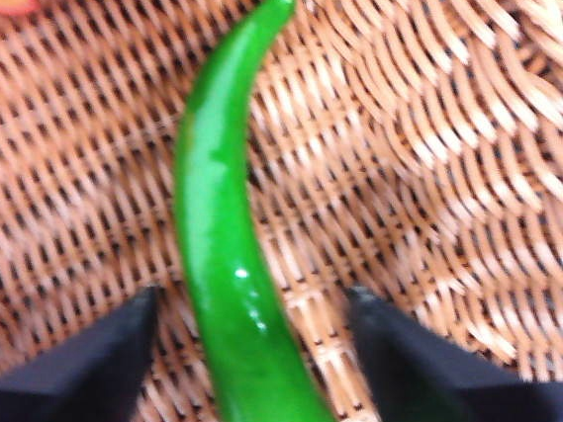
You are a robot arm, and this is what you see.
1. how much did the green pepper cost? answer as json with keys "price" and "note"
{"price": null, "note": "can't tell the price from the photo"}
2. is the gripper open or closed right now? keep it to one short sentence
the gripper is open, with its two dark fingers spread apart.
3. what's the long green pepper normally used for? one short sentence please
it's normally used in cooking to add flavour or heat to food.
4. Estimate the sideways and vertical offset of the long glossy green pepper at (227, 266) from the gripper's line of sight. In metres, please.
left by 0.007 m, up by 0.015 m
